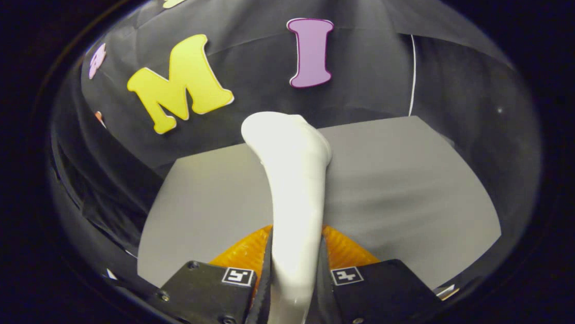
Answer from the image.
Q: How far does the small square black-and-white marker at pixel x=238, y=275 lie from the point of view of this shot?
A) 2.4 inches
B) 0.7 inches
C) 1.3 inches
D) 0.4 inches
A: A
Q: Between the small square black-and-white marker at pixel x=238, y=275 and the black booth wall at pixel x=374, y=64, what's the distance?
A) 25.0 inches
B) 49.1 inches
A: A
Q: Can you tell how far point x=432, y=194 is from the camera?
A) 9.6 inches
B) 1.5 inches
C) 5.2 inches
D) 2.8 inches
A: C
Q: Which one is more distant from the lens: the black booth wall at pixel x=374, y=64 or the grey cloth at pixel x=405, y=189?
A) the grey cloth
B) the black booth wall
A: B
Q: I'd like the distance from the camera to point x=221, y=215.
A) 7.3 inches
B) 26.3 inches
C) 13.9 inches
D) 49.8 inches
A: A
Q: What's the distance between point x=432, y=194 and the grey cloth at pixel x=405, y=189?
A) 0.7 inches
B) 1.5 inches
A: B
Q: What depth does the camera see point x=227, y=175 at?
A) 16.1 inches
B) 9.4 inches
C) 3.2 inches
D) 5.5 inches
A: B
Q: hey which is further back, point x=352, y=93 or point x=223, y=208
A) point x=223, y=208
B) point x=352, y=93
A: B
